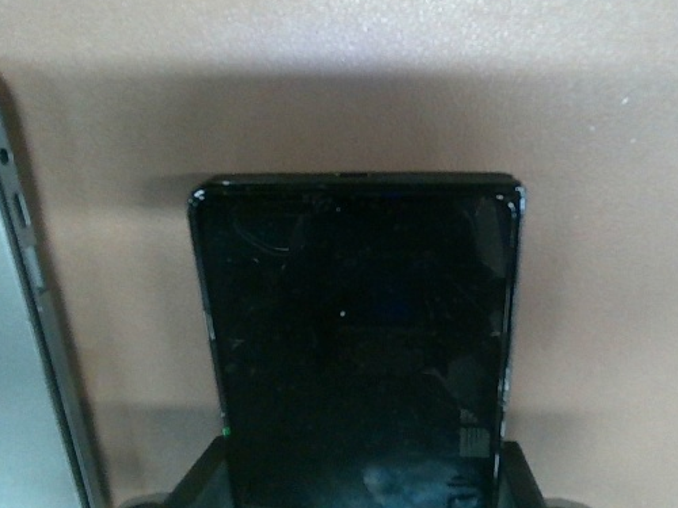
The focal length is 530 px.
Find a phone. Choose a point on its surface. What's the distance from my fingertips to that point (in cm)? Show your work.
Where the fingertips would meet: at (371, 459), depth ≈ 16.4 cm
Phone: at (361, 362), depth ≈ 12.5 cm
Forward = object depth − fingertip depth = 12.5 − 16.4 = -3.9 cm
Right of the fingertips ≈ 0.0 cm
Down from the fingertips ≈ -3.8 cm
Total distance = √(forward² + right² + down²) = √((-3.9)² + 0.0² + (-3.8)²) = 5.4 cm
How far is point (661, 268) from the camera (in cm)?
12.9
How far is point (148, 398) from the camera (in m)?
0.142
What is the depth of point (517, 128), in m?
0.117
